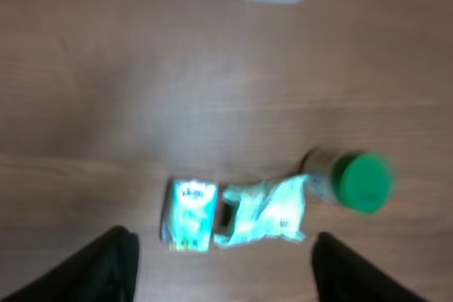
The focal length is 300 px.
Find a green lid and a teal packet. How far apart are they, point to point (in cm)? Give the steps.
Green lid: at (362, 178), depth: about 31.0 cm
Teal packet: at (191, 193), depth: about 31.9 cm
Offset in the image plane: about 18.3 cm
Depth offset = 31.9 - 31.0 = 0.9 cm
Total distance = sqrt(offset in the image plane^2 + depth offset^2) = sqrt(18.3^2 + 0.9^2) = 18.3 cm
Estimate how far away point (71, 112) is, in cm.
30.6
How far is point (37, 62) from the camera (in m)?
0.296
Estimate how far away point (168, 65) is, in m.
0.333
